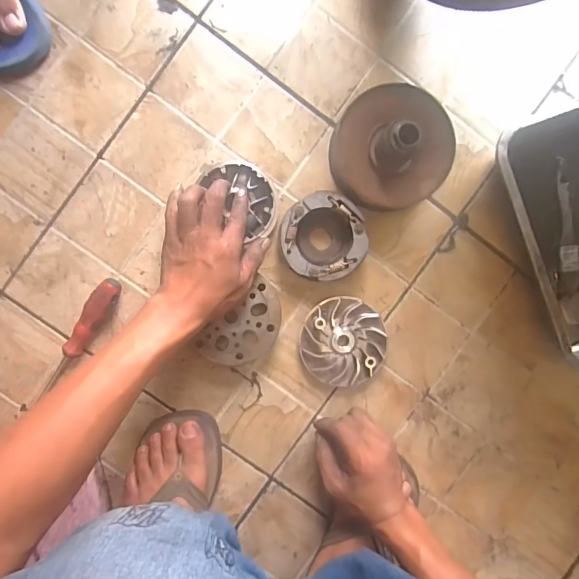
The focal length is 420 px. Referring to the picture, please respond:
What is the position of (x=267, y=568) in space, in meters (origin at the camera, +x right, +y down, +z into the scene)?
(-0.029, 0.355, 0.539)

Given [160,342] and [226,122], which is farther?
[226,122]

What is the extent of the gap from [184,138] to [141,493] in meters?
0.42

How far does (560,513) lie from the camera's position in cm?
57.2

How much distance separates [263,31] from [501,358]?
50.8cm

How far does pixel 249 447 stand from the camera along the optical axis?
0.54 metres

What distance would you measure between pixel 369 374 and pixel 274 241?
0.20 metres

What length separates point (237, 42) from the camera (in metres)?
0.51

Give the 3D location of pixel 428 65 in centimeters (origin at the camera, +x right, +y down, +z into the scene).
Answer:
(17.4, -27.9, 53.1)

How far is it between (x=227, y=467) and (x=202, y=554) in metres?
0.38

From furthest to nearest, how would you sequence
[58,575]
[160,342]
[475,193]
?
1. [475,193]
2. [160,342]
3. [58,575]

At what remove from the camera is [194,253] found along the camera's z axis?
434 millimetres

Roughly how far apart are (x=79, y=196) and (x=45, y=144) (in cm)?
7.3

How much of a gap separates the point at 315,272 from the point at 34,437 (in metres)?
0.32

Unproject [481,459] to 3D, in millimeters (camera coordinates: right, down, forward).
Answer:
(251, 222, 562)

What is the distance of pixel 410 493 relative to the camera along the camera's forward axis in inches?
20.87

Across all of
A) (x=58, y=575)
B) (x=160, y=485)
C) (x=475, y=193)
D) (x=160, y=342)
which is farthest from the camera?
(x=475, y=193)

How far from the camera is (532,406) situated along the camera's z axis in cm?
56.6

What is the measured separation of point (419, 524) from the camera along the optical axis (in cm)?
46.9

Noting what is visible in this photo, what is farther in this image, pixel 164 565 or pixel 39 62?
pixel 39 62

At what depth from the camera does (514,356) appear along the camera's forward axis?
559 millimetres

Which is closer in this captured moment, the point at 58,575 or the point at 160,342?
the point at 58,575

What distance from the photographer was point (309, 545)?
0.55 m
